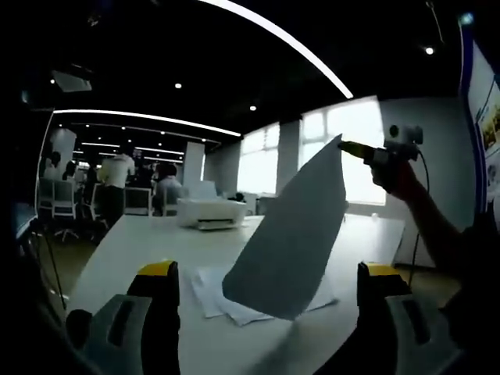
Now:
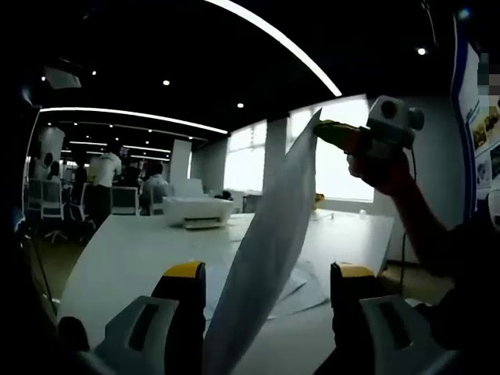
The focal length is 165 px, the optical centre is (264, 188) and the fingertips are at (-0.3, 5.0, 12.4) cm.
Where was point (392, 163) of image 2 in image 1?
[402, 173]
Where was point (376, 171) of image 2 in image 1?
[392, 180]
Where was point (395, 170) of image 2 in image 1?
[405, 178]
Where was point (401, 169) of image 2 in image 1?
[410, 178]
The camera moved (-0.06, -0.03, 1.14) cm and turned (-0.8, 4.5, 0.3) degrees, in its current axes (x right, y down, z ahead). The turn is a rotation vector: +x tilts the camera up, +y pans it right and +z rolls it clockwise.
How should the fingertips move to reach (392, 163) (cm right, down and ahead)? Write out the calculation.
Same point in image 1: (402, 173)
Lens distortion: too large to triangulate
Depth by eye ≈ 19.1 cm
Right of the camera ≈ 19.2 cm
Down from the camera ≈ -3.7 cm
From the fingertips = (right, down, depth) - fingertips = (19.2, -3.7, 19.1) - (-0.3, 5.0, 12.4) = (19.5, -8.7, 6.7) cm
Between the fingers? no
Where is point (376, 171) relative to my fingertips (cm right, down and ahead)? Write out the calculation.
Same point in image 1: (392, 180)
Lens distortion: too large to triangulate
Depth by eye ≈ 20.6 cm
Right of the camera ≈ 16.9 cm
Down from the camera ≈ -2.5 cm
From the fingertips = (right, down, depth) - fingertips = (16.9, -2.5, 20.6) - (-0.3, 5.0, 12.4) = (17.2, -7.5, 8.2) cm
Between the fingers? no
